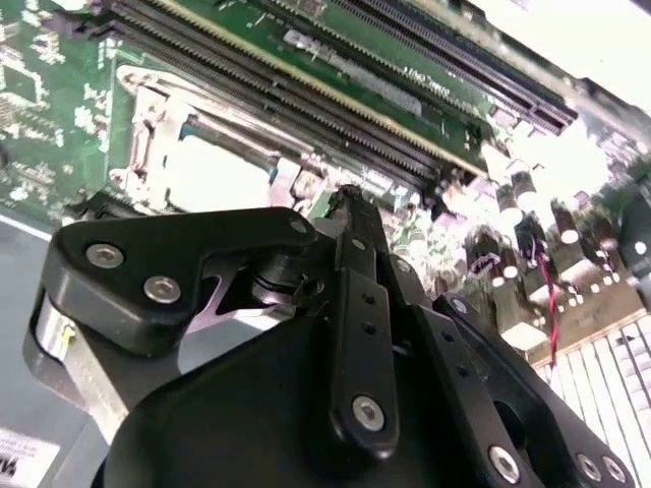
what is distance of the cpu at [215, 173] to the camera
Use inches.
6.9 inches

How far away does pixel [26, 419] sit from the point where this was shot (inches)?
7.0 inches

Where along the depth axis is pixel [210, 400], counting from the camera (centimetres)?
6.3 centimetres

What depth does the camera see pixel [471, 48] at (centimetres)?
12.6 centimetres

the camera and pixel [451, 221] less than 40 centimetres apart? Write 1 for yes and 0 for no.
1

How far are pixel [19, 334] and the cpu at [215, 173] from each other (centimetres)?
12.9 centimetres

